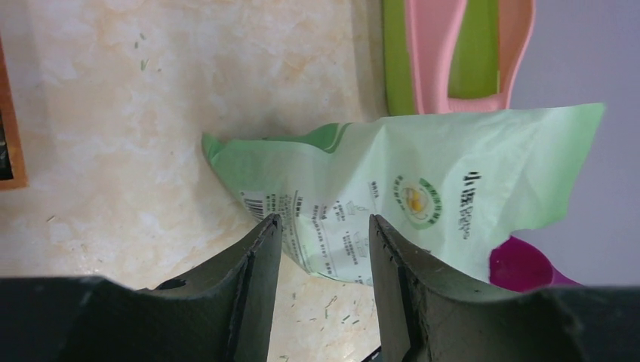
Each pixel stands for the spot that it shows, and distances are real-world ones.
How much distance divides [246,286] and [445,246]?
22.4cm

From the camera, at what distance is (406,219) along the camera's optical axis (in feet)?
0.907

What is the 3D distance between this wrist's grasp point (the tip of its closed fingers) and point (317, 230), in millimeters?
139

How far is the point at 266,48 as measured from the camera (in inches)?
14.89

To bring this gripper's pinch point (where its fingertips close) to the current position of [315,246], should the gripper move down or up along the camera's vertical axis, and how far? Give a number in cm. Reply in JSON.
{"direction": "down", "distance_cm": 3.9}

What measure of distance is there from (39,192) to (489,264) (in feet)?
1.285

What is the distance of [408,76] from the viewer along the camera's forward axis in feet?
1.520

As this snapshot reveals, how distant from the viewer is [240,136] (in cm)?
36.2

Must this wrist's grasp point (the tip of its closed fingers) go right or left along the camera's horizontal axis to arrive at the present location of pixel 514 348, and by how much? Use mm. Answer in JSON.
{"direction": "right", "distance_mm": 23}

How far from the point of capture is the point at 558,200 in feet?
0.851

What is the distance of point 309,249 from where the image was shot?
0.292 metres

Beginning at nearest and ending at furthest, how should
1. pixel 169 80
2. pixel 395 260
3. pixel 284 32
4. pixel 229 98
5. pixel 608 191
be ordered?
pixel 395 260 < pixel 169 80 < pixel 229 98 < pixel 284 32 < pixel 608 191

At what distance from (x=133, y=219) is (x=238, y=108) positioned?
0.502ft

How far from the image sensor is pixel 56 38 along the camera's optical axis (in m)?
0.254

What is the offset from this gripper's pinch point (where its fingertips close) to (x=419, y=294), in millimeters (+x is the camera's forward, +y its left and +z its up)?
(-79, -20, -5)

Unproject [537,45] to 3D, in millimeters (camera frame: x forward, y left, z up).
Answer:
(719, -474, 302)

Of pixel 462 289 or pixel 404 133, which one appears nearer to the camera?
pixel 462 289

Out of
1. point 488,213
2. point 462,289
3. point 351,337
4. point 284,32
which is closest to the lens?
point 462,289

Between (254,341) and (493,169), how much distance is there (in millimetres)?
217

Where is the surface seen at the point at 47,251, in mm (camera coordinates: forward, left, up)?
(256, 221, -56)

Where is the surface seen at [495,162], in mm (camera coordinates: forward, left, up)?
(240, -126, 14)

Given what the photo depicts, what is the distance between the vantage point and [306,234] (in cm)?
28.6

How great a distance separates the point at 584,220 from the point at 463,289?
87.0 cm

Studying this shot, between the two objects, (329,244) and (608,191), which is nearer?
(329,244)

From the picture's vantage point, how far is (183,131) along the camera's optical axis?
321 mm

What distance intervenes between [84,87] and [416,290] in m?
0.310

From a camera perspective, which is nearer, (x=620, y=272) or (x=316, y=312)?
(x=316, y=312)
